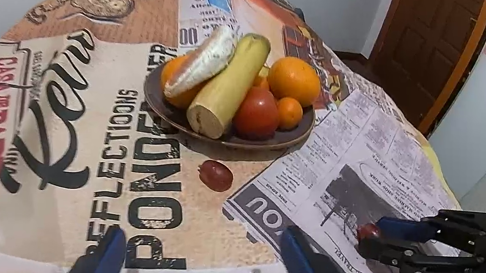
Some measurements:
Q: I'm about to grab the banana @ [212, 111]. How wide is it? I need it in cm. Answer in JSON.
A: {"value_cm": 2.9}
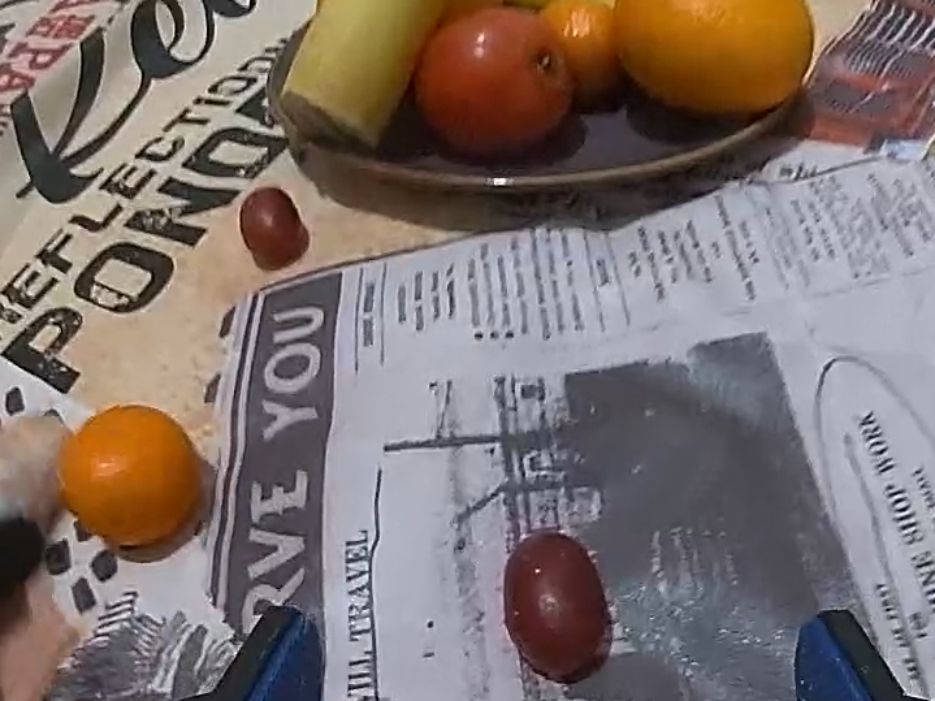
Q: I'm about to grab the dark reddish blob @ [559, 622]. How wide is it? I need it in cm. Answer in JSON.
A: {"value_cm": 2.0}
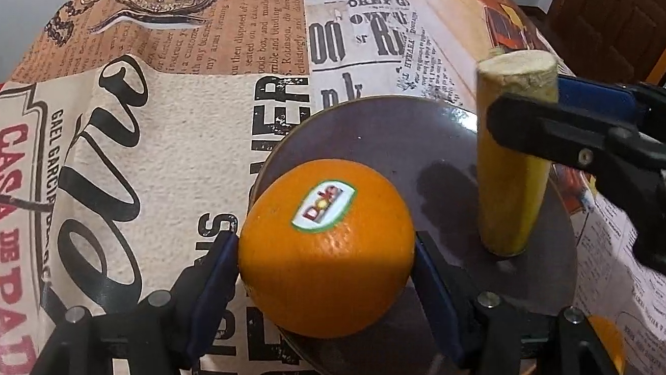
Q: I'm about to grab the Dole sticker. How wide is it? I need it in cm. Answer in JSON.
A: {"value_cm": 1.3}
